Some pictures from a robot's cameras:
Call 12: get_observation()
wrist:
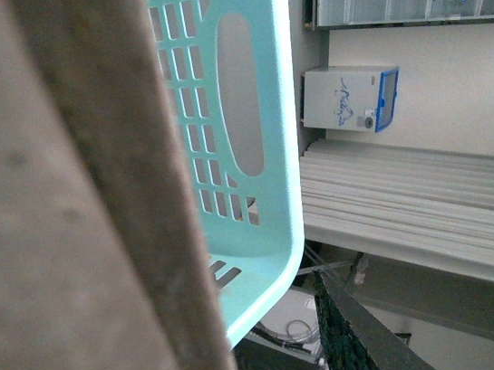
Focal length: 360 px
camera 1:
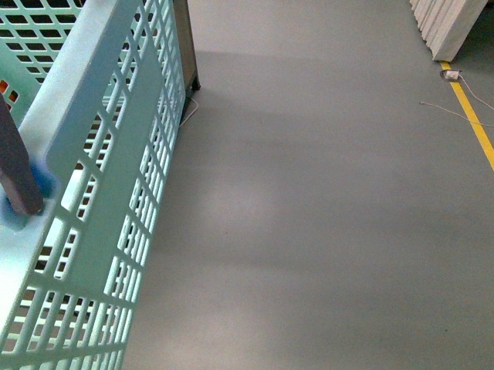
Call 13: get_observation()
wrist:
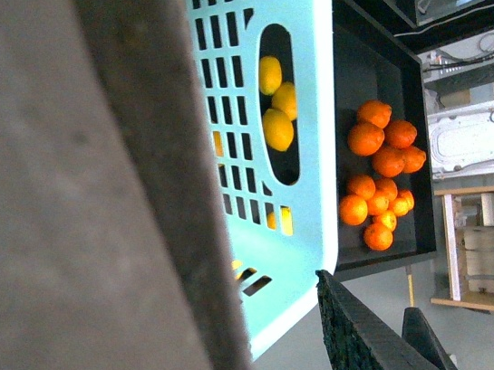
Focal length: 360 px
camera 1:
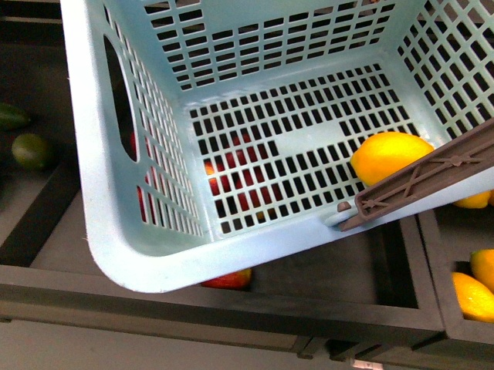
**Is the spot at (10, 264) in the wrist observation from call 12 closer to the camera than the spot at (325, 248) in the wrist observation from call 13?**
yep

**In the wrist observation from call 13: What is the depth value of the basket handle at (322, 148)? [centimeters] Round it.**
24 centimetres

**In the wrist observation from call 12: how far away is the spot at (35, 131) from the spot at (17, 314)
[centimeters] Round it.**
4 centimetres

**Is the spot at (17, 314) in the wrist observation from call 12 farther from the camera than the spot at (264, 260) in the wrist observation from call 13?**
nope

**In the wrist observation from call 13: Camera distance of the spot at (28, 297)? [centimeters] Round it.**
7 centimetres

